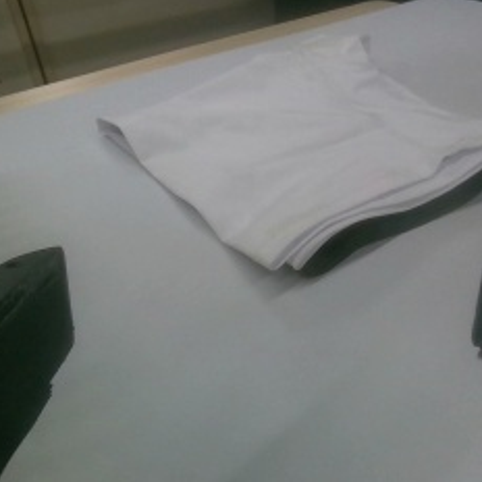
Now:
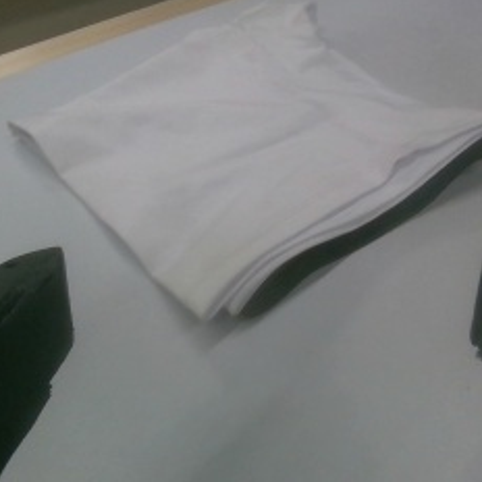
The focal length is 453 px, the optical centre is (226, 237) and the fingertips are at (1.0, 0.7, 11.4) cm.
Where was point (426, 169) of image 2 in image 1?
[472, 165]
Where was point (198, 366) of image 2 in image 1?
[263, 313]
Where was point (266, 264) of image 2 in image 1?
[328, 228]
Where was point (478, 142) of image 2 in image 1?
out of view
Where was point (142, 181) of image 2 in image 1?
[214, 169]
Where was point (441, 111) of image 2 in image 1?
out of view
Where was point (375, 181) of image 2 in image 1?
[423, 173]
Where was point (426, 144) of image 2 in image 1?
[472, 145]
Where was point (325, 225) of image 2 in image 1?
[379, 203]
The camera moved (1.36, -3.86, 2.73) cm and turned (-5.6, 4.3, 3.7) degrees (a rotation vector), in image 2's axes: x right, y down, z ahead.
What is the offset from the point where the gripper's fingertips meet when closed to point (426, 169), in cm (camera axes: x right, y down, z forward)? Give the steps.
In image 1: (472, 165)
Lens distortion: small
Without the rotation = (472, 165) rotated by (5.6, -4.3, -3.7) degrees = (428, 108)
Shift in y = 108 − 169 = -61 px
Pixels from centre = 108 − 237 = -129 px
Depth = (focal length × move down − pixels from centre × move ahead) ÷ shift = (453 × (-3.86) − (-129) × 2.73) ÷ (-61) = (-1748.58 − (-352.17)) ÷ (-61) = -1396.41 ÷ (-61) = 22.9 cm
Right of the camera = (x − centre x) × depth ÷ focal length = (426 − 226) × 22.9 ÷ 453 = 10.1 cm
Down from the camera = (y − centre y) × depth ÷ focal length = (169 − 237) × 22.9 ÷ 453 = -3.4 cm
From the fingertips = (right, down, depth) − fingertips = (10.1, -3.4, 22.9) − (1.0, 0.7, 11.4) = (9.1, -4.1, 11.5) cm
Between the fingers? no
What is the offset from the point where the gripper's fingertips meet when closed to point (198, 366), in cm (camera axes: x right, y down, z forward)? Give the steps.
In image 1: (263, 313)
Lens distortion: small
Without the rotation = (263, 313) rotated by (5.6, -4.3, -3.7) degrees = (232, 266)
Shift in y = 266 − 366 = -100 px
Pixels from centre = 266 − 237 = 29 px
Depth = (focal length × move down − pixels from centre × move ahead) ÷ shift = (453 × (-3.86) − 29 × 2.73) ÷ (-100) = (-1748.58 − 79.17) ÷ (-100) = -1827.75 ÷ (-100) = 18.3 cm
Right of the camera = (x − centre x) × depth ÷ focal length = (198 − 226) × 18.3 ÷ 453 = -1.1 cm
Down from the camera = (y − centre y) × depth ÷ focal length = (366 − 237) × 18.3 ÷ 453 = 5.2 cm
From the fingertips = (right, down, depth) − fingertips = (-1.1, 5.2, 18.3) − (1.0, 0.7, 11.4) = (-2.1, 4.5, 6.9) cm
Between the fingers? no
